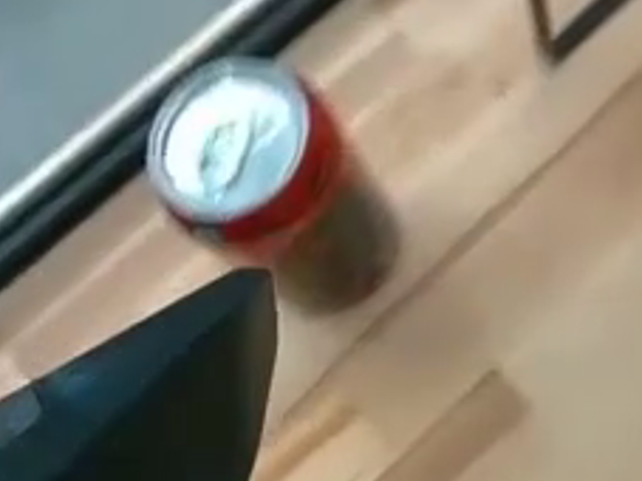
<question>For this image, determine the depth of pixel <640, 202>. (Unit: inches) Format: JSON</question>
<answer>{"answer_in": 15.0}</answer>
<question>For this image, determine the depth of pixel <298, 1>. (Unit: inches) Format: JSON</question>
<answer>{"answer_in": 17.7}</answer>
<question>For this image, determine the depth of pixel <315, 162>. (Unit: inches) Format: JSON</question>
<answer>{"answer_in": 12.0}</answer>
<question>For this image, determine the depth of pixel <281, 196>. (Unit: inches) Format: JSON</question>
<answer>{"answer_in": 11.7}</answer>
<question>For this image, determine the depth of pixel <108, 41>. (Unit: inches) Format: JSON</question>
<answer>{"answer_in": 60.8}</answer>
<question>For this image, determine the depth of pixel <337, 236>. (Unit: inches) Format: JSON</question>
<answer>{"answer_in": 13.4}</answer>
